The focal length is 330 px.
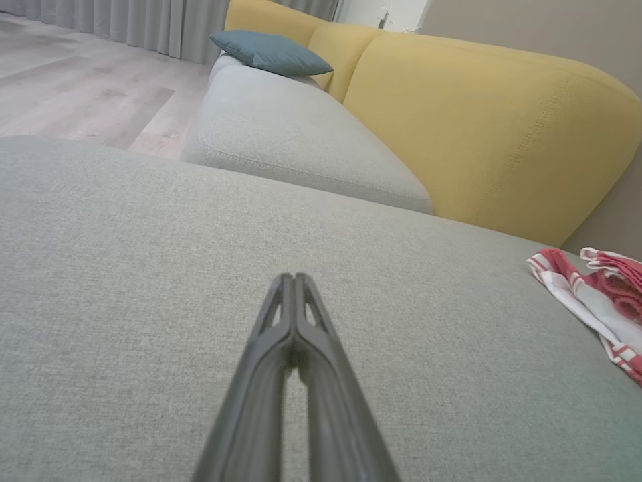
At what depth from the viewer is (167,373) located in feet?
0.582

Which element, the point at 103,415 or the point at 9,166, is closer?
the point at 103,415

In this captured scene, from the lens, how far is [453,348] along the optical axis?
0.274 metres

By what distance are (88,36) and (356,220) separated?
12.130ft

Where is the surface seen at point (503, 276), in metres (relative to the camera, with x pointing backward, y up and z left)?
(-0.411, -0.044, -0.220)

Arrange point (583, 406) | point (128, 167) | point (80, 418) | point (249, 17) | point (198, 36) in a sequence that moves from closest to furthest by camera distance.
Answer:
1. point (80, 418)
2. point (583, 406)
3. point (128, 167)
4. point (249, 17)
5. point (198, 36)

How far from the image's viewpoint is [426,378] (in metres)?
0.240

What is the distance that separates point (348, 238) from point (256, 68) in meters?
1.412

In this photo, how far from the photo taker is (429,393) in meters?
0.231

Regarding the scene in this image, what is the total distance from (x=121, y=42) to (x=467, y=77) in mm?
3458

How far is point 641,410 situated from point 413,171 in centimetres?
73.6

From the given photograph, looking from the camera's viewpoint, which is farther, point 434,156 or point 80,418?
point 434,156

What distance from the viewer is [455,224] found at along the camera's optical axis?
1.812 ft

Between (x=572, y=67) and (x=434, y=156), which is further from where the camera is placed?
(x=434, y=156)

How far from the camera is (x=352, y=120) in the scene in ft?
3.719

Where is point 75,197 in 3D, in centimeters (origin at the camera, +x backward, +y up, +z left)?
(-27.7, 4.0, 22.2)

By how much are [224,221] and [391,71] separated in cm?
113.1

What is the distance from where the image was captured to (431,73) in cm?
97.7

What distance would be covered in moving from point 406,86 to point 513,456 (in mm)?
1099

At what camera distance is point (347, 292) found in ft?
0.938

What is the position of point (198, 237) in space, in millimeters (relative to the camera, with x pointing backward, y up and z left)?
(-282, 3, 109)

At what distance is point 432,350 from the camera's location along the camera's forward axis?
264 millimetres

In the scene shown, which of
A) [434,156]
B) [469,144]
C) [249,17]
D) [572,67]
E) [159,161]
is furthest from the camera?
[249,17]
